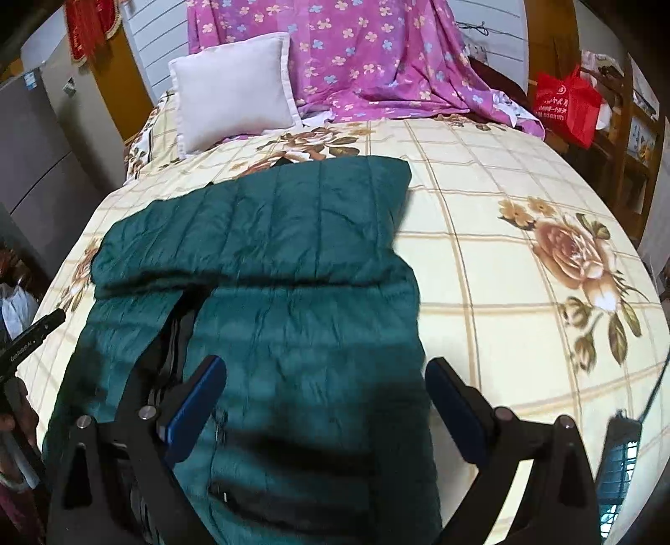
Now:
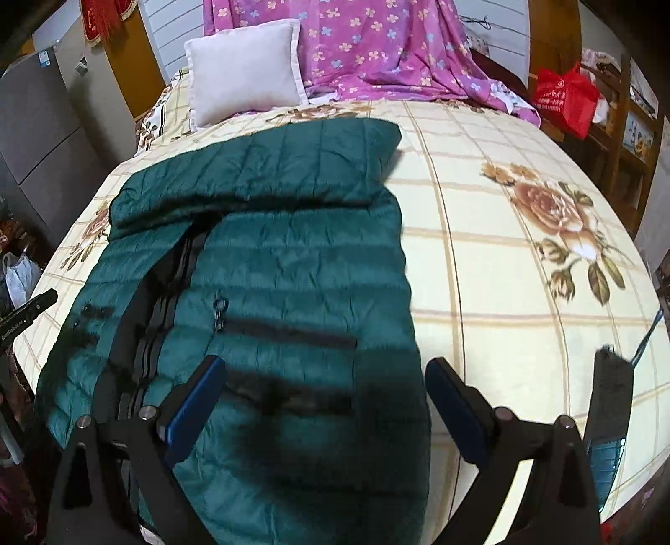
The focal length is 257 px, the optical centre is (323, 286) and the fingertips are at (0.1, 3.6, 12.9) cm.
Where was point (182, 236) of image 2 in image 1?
[169, 316]
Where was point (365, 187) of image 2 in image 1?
[377, 263]
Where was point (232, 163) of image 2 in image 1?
[216, 224]
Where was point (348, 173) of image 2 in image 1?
[356, 245]
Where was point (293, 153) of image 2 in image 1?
[288, 212]
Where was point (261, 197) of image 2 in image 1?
[252, 276]
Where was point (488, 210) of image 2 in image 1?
[511, 268]
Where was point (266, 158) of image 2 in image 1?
[256, 217]
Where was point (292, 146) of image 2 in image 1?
[287, 200]
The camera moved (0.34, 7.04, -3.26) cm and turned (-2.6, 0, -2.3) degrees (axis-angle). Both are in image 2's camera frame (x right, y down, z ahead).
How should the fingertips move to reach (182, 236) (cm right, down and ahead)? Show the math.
Match in image 1: (169, 316)
Lens distortion: too large to triangulate
Depth ≈ 25.3 cm
Right of the camera ≈ -15.8 cm
Down from the camera ≈ -5.6 cm
From the fingertips = (right, down, depth) - fingertips = (-15.8, -5.6, 25.3) - (0.1, 3.6, 12.9) = (-15.9, -9.2, 12.4) cm
Between the fingers? no
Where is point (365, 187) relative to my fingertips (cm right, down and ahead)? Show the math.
Match in image 1: (377, 263)
Lens distortion: too large to triangulate
Depth ≈ 23.9 cm
Right of the camera ≈ 4.2 cm
Down from the camera ≈ -9.8 cm
From the fingertips = (right, down, depth) - fingertips = (4.2, -9.8, 23.9) - (0.1, 3.6, 12.9) = (4.1, -13.4, 11.0) cm
Between the fingers? no
